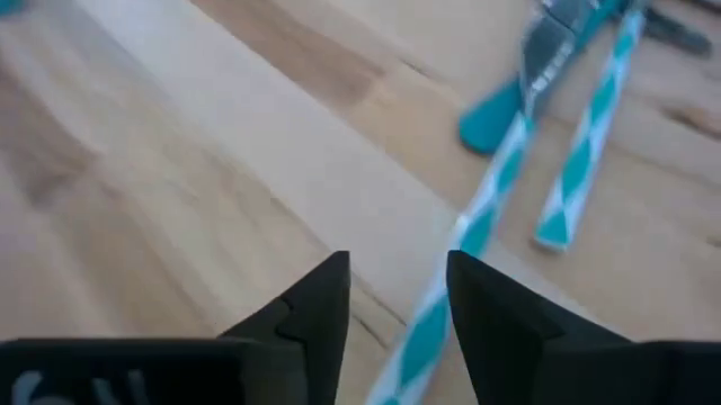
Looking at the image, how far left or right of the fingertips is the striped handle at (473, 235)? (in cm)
2.7 centimetres to the right or so.

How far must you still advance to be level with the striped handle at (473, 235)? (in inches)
The striped handle at (473, 235): 0.8 inches.

